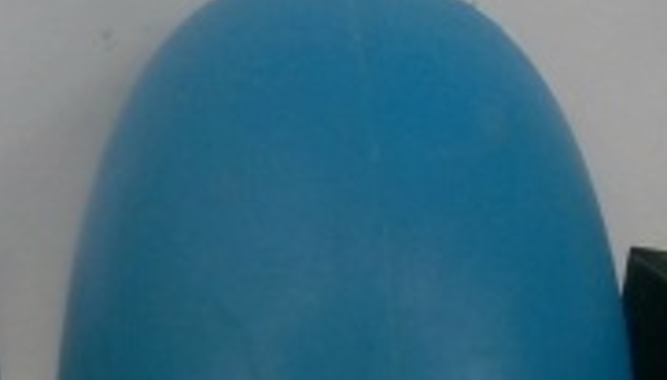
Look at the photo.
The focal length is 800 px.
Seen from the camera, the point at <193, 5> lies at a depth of 21.6 cm.
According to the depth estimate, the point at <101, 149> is 21.7 cm from the camera.
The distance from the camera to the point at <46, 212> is 21.7 cm.
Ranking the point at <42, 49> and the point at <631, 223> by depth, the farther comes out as the point at <631, 223>.
